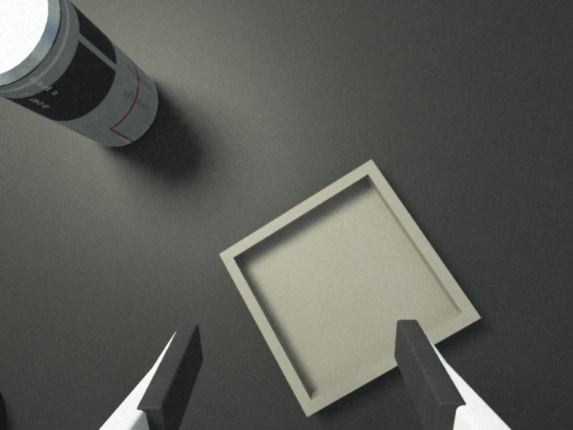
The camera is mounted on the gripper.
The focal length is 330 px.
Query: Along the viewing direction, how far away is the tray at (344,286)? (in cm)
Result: It's roughly 24.0 cm from the lens.
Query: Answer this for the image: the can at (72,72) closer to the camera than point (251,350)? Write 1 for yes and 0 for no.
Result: 1
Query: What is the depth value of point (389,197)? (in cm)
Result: The camera is 23.0 cm from point (389,197).
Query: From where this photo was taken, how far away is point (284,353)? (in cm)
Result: I'd say 22.8 cm.
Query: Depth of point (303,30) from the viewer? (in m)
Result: It's roughly 0.275 m from the lens.
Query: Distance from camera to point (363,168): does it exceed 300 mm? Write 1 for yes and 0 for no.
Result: 0
